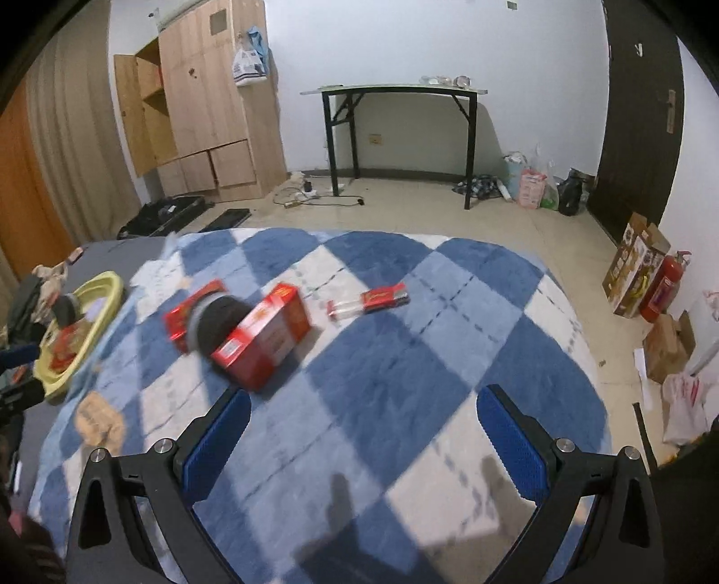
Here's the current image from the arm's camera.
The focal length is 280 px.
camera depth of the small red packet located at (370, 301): 306 millimetres
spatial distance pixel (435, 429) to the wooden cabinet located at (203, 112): 2218 millimetres
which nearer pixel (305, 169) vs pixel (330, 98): Pixel (330, 98)
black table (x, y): (404, 90)
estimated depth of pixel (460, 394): 227 millimetres
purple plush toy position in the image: Not in frame
